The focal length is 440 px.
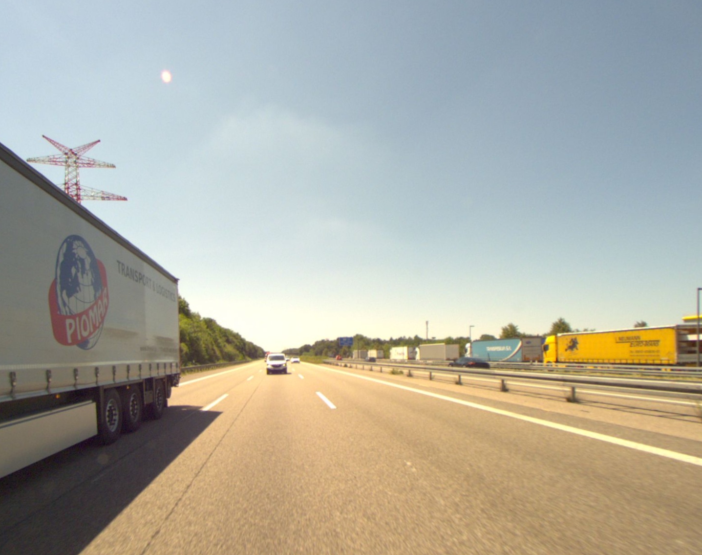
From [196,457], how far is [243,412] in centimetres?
569

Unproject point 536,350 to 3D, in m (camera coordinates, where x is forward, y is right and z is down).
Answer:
(58.16, 22.13, 9.26)

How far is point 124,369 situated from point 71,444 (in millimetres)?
2535

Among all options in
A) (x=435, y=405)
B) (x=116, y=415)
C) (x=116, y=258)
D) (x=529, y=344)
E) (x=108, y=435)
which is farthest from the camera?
(x=529, y=344)

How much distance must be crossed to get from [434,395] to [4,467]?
13824 millimetres

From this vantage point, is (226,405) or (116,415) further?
(226,405)

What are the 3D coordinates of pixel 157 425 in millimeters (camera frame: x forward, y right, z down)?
(10069, -4851, 3614)

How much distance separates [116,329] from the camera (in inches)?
304

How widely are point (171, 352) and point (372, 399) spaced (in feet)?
22.9

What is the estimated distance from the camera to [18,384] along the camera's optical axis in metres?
4.47

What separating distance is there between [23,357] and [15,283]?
2.83ft

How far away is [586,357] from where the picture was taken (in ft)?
151

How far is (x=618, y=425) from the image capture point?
968 cm

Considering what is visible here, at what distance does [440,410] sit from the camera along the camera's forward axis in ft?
39.8

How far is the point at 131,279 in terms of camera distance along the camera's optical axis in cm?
896

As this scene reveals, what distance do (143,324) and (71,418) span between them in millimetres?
3932

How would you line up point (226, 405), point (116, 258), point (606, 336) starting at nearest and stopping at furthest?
1. point (116, 258)
2. point (226, 405)
3. point (606, 336)

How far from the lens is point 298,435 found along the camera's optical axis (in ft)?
28.1

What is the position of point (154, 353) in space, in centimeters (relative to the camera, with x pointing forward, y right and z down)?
(1018, -485, 179)

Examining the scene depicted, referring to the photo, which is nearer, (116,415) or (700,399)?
(116,415)

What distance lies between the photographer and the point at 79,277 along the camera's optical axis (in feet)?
21.3

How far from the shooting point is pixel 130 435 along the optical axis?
8.23m

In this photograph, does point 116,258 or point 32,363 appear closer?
point 32,363
